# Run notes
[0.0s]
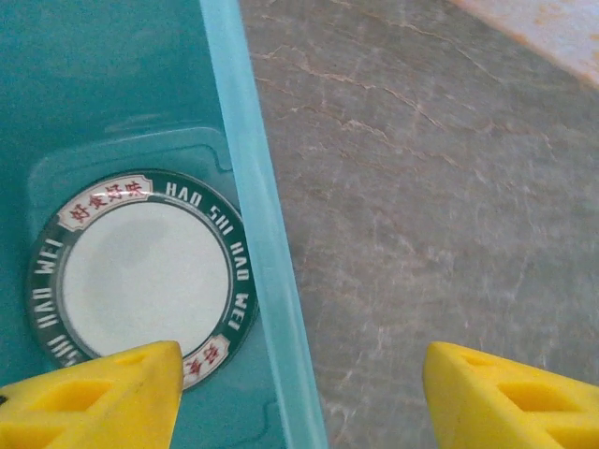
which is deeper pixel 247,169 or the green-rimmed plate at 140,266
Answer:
The green-rimmed plate at 140,266.
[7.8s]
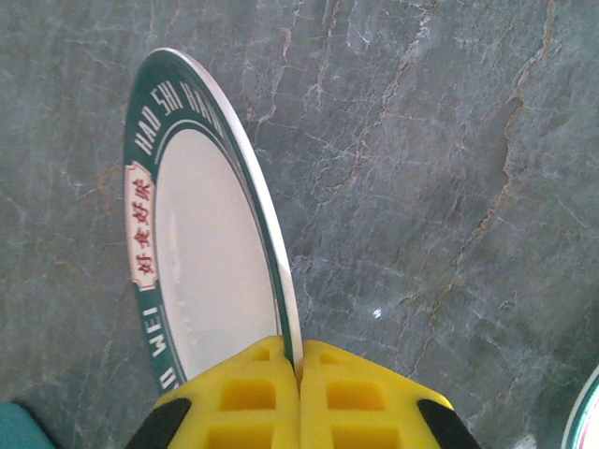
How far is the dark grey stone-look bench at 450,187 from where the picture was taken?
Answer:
15.6 cm.
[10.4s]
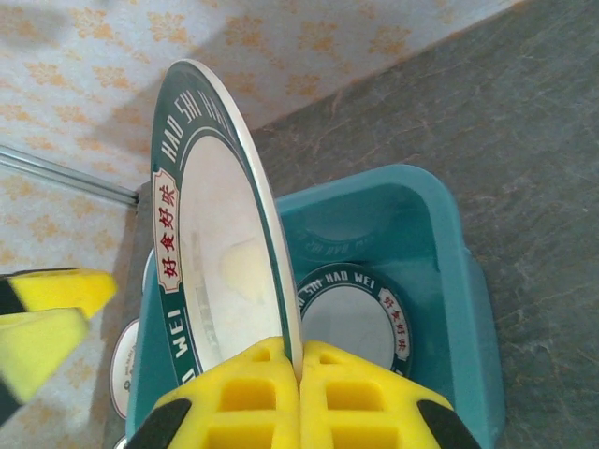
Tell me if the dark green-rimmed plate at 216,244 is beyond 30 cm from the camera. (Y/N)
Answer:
N.
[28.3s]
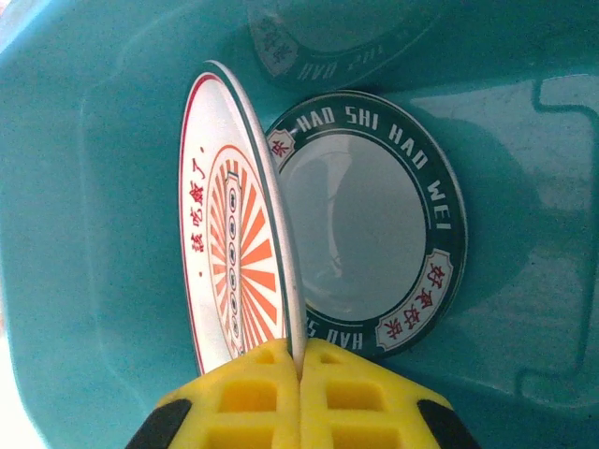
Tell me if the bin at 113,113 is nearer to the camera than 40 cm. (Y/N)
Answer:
Y.
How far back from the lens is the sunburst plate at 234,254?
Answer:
16.3 cm.
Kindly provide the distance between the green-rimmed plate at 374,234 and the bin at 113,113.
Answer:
19.4 cm.
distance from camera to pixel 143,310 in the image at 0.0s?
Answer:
28.9 cm.
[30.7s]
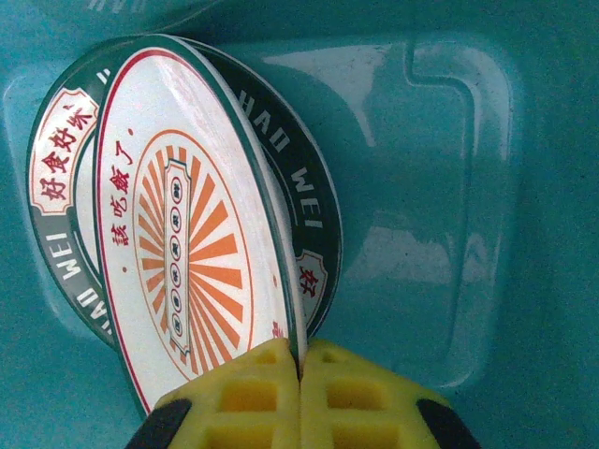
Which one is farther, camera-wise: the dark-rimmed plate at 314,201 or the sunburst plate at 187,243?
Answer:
The dark-rimmed plate.
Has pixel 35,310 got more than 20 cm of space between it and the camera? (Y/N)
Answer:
Y.
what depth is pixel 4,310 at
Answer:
23.0 cm.
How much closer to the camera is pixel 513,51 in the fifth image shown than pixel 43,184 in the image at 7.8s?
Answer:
11.6 cm.
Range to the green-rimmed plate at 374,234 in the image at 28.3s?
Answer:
24.7 cm.
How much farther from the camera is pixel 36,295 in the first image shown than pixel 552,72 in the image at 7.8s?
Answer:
14.2 cm.
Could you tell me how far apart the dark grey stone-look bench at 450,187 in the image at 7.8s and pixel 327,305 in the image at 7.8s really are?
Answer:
7.9 cm.
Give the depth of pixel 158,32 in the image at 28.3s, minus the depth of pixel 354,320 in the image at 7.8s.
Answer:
-2.6 cm.
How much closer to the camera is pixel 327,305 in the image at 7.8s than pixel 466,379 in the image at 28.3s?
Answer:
4.2 cm.
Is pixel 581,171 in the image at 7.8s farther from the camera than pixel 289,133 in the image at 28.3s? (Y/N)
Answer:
N.
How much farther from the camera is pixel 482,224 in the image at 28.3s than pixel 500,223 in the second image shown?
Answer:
5.9 cm.
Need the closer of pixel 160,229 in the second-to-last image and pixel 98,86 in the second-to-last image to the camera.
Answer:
Pixel 98,86 in the second-to-last image.
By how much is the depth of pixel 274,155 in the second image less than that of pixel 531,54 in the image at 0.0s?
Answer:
15.4 cm.
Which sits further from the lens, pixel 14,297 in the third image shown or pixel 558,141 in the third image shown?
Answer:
Pixel 558,141 in the third image shown.
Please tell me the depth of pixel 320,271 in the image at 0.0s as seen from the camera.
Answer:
31.2 cm.
